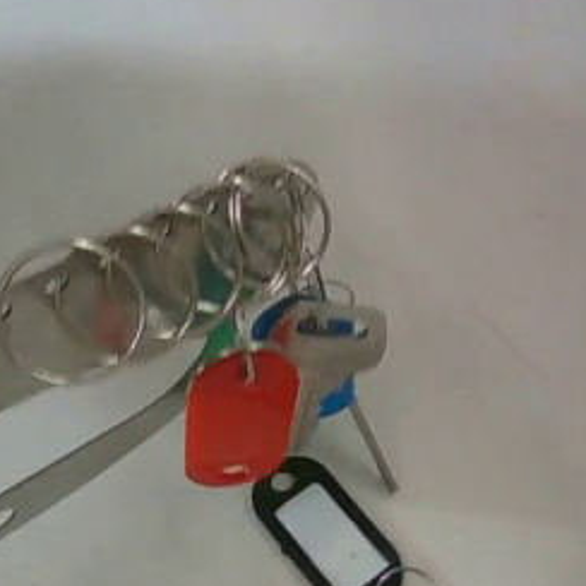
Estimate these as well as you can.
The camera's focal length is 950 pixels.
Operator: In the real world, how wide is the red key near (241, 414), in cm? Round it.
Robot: ~2 centimetres.
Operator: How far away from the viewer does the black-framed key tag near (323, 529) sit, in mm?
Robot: ~239 millimetres.
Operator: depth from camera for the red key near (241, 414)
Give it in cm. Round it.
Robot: ~18 centimetres.
